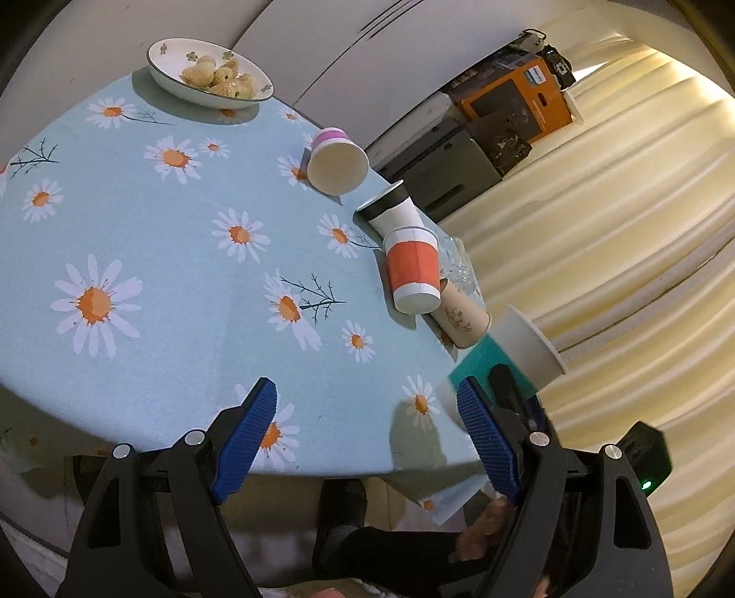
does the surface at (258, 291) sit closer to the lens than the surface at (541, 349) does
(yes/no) No
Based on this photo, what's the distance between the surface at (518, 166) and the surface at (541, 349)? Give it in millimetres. approx 1349 millimetres
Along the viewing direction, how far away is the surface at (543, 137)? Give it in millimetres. 1094 millimetres.
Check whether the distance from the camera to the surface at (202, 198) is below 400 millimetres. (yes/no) Yes
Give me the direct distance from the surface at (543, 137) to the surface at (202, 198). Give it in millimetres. Around 1606 millimetres.
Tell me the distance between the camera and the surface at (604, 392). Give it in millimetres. It's 691 millimetres away.
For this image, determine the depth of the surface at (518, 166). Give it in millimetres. The depth is 1126 millimetres.
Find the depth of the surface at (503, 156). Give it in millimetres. Approximately 1071 millimetres.
